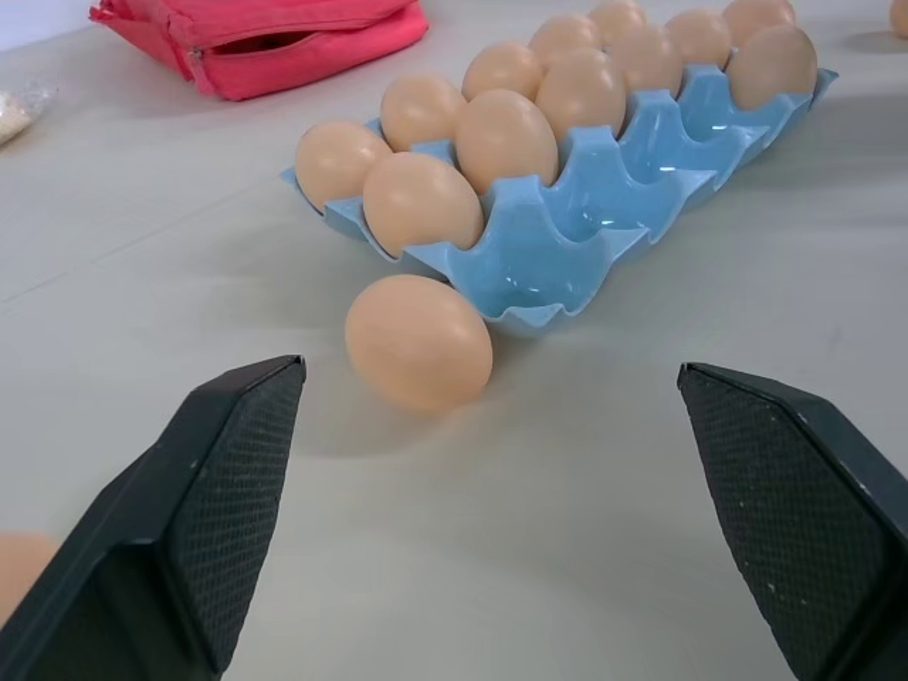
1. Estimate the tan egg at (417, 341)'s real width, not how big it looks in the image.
I'd estimate 47 mm.
